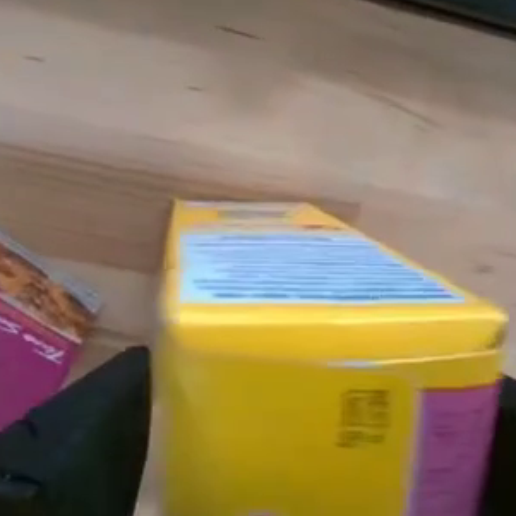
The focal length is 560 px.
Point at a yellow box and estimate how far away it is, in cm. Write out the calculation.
Location: (321, 398)
Edge pixels: (154, 391), (497, 399)
Size in pixels = √((497 − 154)² + (399 − 391)²) = 343 px
Real size ≈ 4.7 cm
Depth = focal length × real size / size in pixels = 560 × 4.7 / 343 = 7.7 cm
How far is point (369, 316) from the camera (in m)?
0.07
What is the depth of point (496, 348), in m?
0.07
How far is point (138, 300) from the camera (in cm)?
18.3
